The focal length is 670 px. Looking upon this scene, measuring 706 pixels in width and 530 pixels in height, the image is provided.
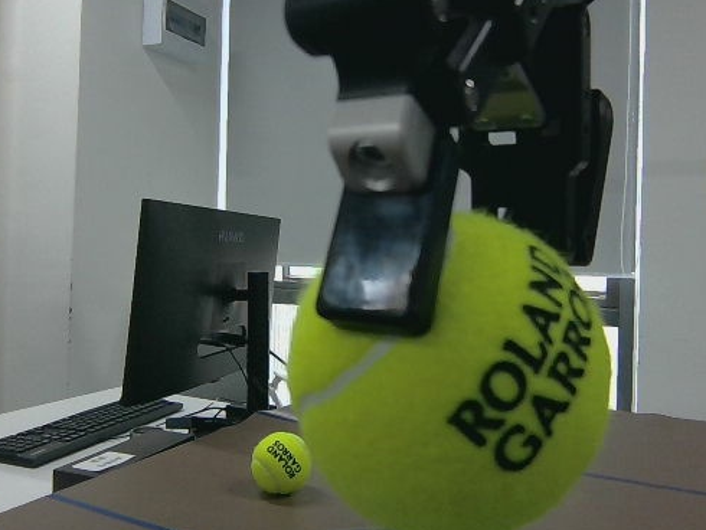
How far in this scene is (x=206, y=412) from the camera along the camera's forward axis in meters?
1.483

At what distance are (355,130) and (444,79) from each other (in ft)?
0.063

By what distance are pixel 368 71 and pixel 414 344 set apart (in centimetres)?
5.1

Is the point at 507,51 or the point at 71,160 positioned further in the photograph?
the point at 71,160

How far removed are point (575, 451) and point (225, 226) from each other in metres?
1.161

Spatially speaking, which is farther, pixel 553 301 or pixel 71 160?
pixel 71 160

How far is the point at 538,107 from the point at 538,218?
0.130 feet

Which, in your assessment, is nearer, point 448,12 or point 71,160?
point 448,12

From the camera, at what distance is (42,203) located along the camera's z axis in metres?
2.350

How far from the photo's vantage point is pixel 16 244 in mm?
2391

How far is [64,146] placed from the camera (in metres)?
2.320

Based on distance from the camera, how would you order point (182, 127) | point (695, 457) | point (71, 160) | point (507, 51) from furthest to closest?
point (182, 127)
point (71, 160)
point (695, 457)
point (507, 51)

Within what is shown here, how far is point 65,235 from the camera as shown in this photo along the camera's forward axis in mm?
2313

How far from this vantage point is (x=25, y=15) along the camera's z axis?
2.388 metres

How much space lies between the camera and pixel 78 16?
2.304m

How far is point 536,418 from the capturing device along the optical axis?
0.397 feet

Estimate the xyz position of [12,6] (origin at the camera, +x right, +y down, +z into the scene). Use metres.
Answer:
(-1.250, -0.949, 2.409)

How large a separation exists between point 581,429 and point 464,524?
0.028 meters

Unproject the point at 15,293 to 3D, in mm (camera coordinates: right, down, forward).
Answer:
(-1209, 100, 2393)

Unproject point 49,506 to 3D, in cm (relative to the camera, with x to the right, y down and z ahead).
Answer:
(-32.0, 25.5, 71.4)

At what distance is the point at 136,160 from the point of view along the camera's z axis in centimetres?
256.4

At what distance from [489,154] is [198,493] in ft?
2.191

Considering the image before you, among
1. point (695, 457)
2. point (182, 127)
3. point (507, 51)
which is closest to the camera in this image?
point (507, 51)
